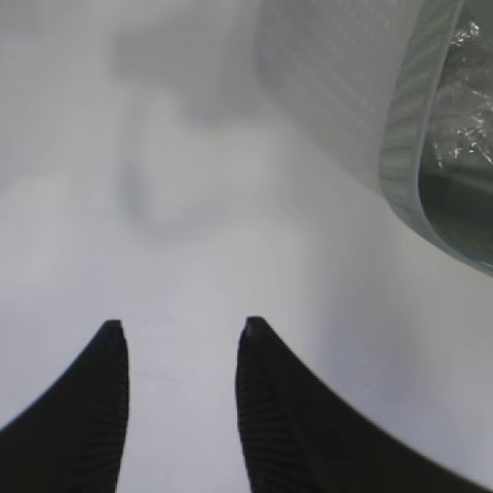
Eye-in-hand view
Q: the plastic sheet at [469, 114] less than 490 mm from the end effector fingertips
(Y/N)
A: Y
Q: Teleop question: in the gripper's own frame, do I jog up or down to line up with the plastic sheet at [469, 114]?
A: up
